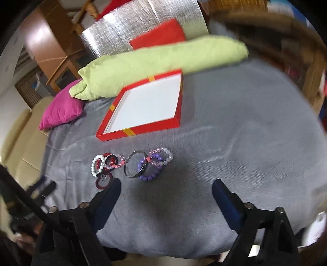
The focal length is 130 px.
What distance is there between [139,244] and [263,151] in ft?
0.900

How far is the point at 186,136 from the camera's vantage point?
26.3 cm

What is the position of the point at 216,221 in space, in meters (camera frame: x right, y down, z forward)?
(0.075, 0.116, 0.150)

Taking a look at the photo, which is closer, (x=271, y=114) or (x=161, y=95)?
(x=271, y=114)

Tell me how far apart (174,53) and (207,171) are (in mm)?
443

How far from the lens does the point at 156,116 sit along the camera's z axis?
1.110ft

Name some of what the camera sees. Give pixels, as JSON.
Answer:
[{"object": "beige sofa", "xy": [20, 139]}, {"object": "metal bangle", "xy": [136, 166]}]

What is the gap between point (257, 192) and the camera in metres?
0.146

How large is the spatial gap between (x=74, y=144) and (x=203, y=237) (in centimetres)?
61.9

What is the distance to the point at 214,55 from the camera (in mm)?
331

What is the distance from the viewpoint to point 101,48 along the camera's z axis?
746 mm

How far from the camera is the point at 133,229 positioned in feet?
0.611

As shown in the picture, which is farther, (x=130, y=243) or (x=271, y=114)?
(x=271, y=114)

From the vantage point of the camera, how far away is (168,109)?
33.8 centimetres

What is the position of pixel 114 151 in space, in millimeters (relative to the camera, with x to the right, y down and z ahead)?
(-142, 20, 331)

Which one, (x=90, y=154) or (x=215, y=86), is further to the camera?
(x=90, y=154)

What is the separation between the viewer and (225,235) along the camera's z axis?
0.133 metres

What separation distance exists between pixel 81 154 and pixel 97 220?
0.444 meters
